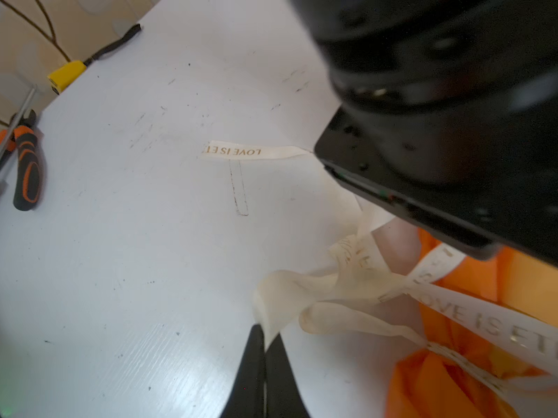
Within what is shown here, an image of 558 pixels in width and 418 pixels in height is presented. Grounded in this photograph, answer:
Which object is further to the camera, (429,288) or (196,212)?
(196,212)

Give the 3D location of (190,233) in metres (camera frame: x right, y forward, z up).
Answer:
(-0.095, 0.244, -0.024)

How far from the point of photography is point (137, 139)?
0.958 feet

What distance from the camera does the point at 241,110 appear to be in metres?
0.30

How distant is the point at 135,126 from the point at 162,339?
249 millimetres

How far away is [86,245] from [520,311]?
0.36 m

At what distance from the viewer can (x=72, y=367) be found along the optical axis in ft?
0.68

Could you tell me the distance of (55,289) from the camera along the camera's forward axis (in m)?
0.23

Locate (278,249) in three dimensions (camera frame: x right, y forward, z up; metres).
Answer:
(-0.001, 0.234, -0.038)

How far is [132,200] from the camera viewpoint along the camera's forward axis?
0.858 feet

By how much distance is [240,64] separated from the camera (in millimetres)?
328

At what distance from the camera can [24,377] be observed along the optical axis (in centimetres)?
20.4

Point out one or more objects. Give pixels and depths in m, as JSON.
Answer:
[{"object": "cream ribbon", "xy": [488, 319], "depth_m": 0.144}]

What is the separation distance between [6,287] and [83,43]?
384 millimetres

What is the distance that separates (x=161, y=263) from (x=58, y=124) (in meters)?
0.26

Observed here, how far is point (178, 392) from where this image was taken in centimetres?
19.7

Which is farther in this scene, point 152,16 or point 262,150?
point 152,16
